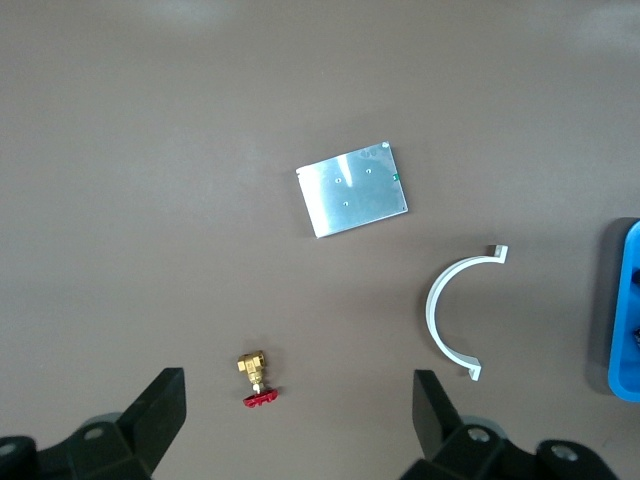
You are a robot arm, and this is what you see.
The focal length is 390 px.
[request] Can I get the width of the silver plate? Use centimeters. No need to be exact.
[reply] 13 cm
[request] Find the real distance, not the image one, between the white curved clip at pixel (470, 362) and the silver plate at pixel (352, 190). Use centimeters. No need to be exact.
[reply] 30 cm
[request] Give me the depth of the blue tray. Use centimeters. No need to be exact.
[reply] 56 cm
